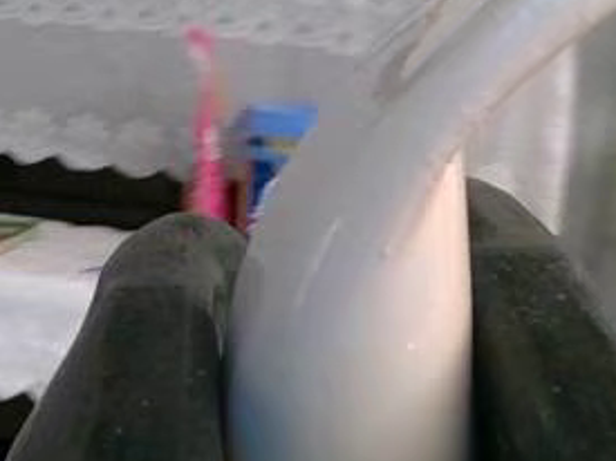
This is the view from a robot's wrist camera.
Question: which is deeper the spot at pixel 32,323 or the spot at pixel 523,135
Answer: spot at pixel 523,135

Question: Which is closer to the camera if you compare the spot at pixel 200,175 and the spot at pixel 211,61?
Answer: spot at pixel 200,175

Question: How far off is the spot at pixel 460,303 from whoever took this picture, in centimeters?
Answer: 6.8

